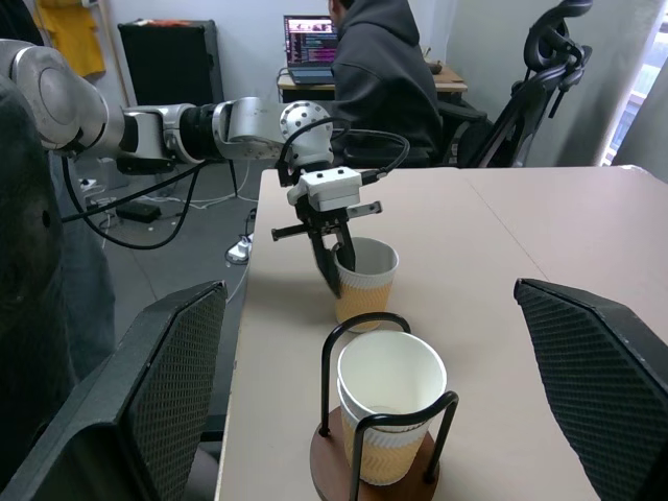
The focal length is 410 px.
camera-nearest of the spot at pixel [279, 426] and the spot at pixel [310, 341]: the spot at pixel [279, 426]
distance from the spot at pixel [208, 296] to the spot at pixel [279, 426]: 30.2 cm
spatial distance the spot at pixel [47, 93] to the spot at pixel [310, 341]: 31.9 cm
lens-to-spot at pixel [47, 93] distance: 32.6 cm
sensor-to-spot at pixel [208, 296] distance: 9.1 cm
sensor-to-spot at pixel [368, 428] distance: 24.0 cm
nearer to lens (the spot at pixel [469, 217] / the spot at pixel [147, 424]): the spot at pixel [147, 424]
